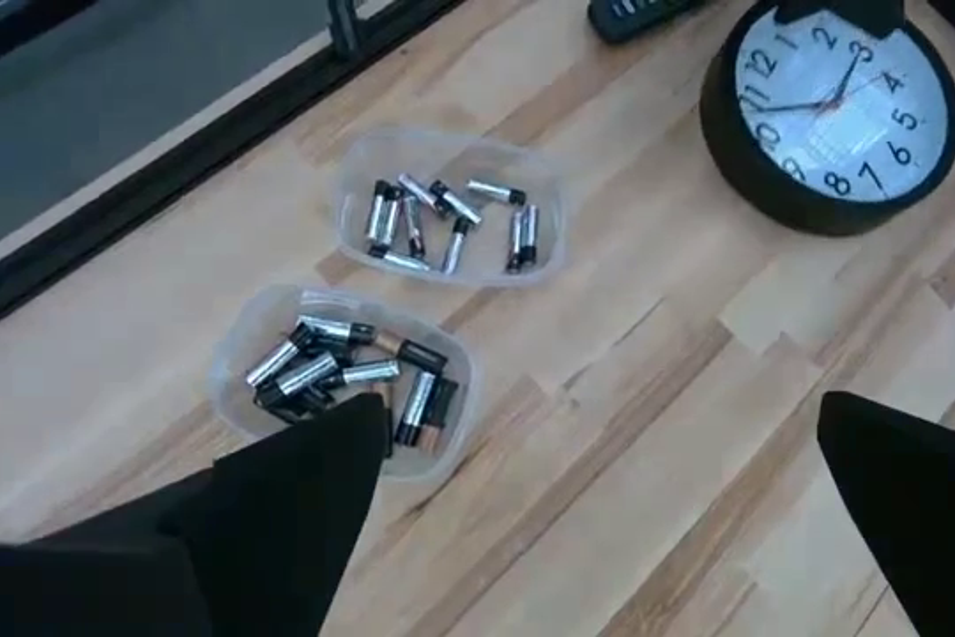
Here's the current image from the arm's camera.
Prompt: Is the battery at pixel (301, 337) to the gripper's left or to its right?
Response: Left.

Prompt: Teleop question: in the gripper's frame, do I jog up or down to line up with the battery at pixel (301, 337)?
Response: Move the gripper down.

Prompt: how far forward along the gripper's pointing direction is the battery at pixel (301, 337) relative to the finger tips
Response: 0.263m ahead.

